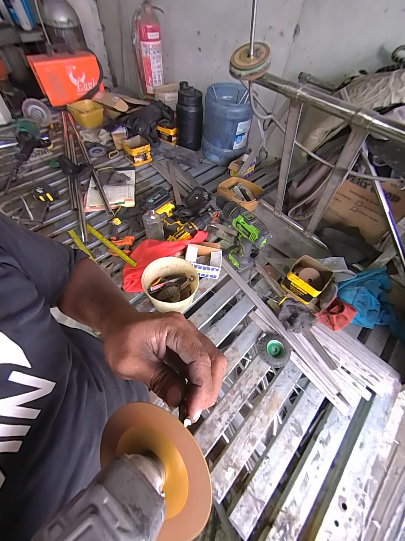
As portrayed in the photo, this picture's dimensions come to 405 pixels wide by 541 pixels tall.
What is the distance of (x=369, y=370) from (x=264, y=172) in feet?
3.126

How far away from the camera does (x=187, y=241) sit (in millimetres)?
732

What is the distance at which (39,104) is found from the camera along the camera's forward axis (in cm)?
116.2

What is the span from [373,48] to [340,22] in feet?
0.478

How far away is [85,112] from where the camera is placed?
1.235m

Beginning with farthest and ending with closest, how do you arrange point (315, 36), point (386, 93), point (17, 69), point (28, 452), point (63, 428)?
point (17, 69)
point (315, 36)
point (386, 93)
point (63, 428)
point (28, 452)

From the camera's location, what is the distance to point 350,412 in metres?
0.556

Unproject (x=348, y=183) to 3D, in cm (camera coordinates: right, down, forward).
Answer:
(54.7, -32.4, 77.8)

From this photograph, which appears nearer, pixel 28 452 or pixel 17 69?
pixel 28 452

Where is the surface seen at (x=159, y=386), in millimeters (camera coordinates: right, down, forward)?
(-41, 110, 196)

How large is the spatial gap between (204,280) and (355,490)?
649 millimetres

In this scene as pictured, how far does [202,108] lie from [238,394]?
1209 mm

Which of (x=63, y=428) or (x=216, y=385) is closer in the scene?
(x=216, y=385)

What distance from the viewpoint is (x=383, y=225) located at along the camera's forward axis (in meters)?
0.769

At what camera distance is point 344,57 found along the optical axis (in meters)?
0.769

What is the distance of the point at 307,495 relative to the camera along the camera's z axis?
46.9 cm

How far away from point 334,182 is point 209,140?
730mm

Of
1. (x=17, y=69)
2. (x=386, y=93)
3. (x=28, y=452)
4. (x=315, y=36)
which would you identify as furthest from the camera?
(x=17, y=69)

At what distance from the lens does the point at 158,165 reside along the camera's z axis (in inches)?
43.79

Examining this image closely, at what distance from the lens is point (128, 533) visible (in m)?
0.114

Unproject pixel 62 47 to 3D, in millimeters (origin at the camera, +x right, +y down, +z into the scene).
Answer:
(-862, -1374, 1280)

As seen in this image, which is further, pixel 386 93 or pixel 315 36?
pixel 315 36

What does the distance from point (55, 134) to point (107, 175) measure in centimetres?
55.0
